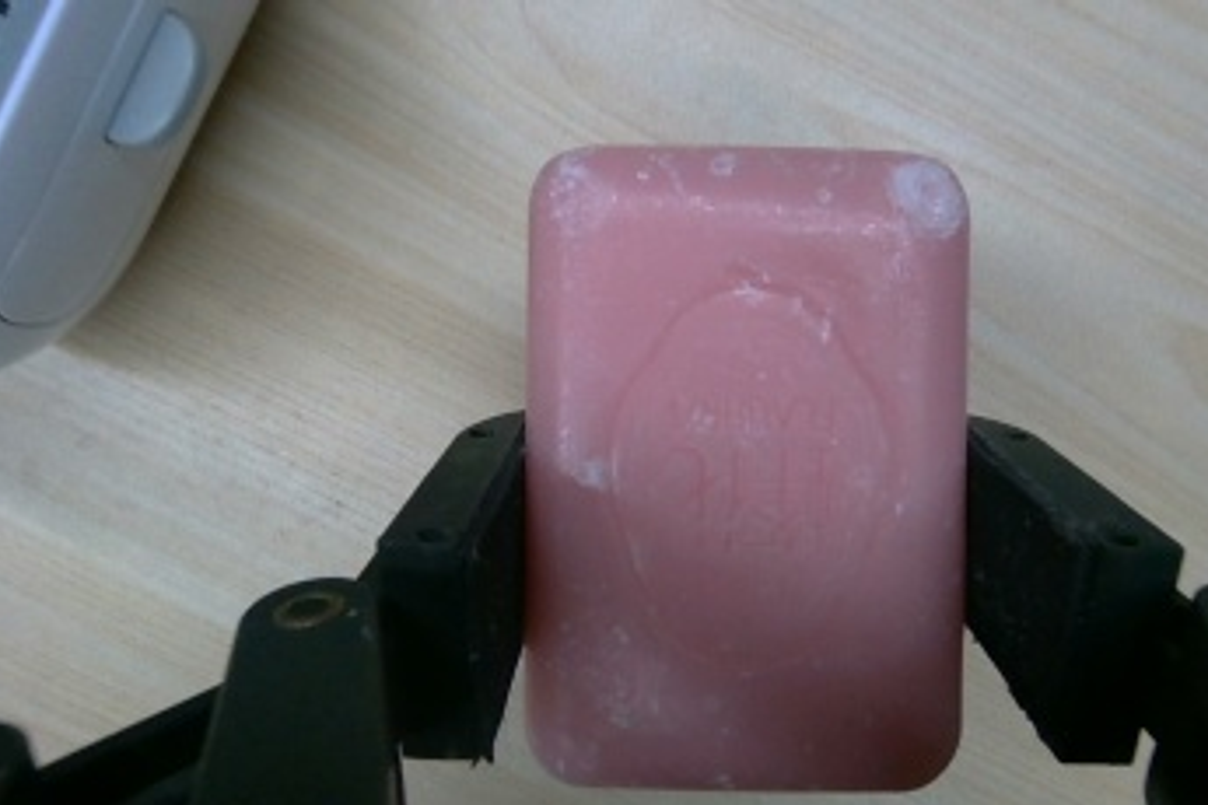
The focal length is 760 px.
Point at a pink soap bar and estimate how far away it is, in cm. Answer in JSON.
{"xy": [747, 271], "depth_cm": 7.9}
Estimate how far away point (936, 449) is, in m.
0.083
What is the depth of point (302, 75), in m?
0.152
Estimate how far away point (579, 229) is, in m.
0.080
